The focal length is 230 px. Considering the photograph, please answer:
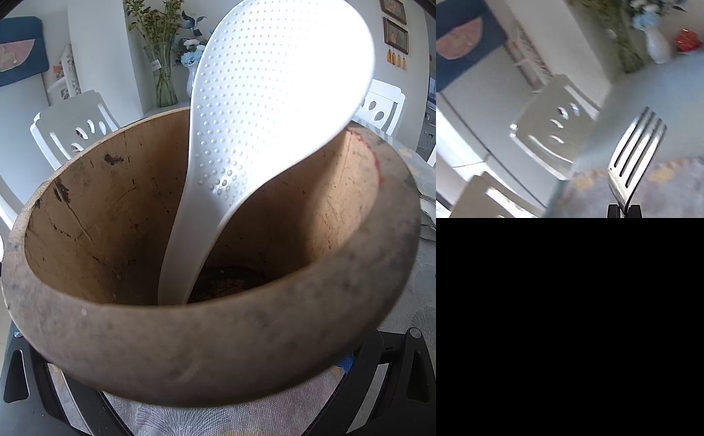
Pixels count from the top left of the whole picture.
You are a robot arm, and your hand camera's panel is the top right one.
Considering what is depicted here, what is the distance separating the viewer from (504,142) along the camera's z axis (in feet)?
3.853

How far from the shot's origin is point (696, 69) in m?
0.720

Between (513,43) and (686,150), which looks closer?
(686,150)

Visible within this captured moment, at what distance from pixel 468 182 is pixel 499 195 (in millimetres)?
96

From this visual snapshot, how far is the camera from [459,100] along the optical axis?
3.363ft

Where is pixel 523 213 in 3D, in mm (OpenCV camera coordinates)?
(-142, 290, 608)

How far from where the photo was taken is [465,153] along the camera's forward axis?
1.103 metres

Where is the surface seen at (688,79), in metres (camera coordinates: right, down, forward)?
(0.383, -0.108, 0.690)

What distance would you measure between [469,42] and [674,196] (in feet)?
3.707

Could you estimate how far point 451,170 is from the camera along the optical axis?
57.87 inches

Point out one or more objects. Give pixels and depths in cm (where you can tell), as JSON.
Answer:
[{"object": "flower vase", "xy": [656, 45], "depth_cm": 86.7}, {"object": "metal fork", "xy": [635, 158]}]

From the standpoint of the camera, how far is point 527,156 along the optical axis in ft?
4.137

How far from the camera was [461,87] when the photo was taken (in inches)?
40.91

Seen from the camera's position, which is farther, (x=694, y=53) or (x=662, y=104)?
(x=694, y=53)

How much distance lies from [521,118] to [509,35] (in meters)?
0.739

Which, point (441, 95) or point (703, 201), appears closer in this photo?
point (703, 201)

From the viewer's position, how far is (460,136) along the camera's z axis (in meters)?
1.005

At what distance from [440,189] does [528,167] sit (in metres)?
0.815
